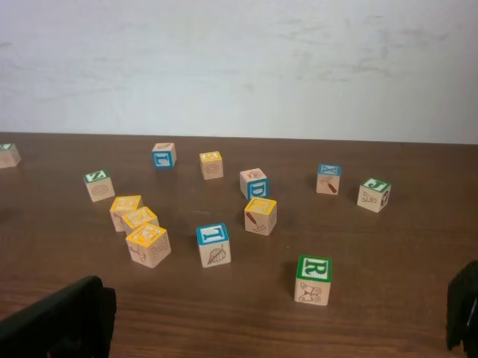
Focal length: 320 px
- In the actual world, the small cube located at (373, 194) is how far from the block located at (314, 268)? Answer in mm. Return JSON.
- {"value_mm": 161}
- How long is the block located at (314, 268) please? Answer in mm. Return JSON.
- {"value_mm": 42}
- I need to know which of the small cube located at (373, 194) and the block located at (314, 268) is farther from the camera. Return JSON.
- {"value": "small cube"}
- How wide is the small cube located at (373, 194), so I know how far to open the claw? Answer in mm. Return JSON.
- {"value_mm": 36}
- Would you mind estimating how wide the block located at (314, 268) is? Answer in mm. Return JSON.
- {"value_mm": 29}
